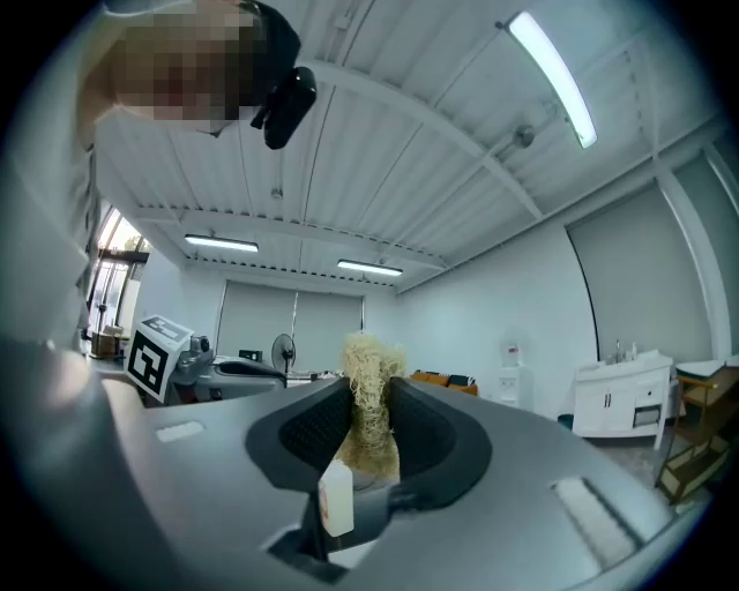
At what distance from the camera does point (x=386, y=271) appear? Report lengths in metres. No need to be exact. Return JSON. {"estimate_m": 3.0}
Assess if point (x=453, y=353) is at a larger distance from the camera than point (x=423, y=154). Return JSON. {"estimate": true}
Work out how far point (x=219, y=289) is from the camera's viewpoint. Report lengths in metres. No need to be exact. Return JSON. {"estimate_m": 3.3}
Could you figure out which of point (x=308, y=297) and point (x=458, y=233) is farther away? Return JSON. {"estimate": "point (x=308, y=297)"}
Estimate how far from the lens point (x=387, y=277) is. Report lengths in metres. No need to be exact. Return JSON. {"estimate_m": 4.3}
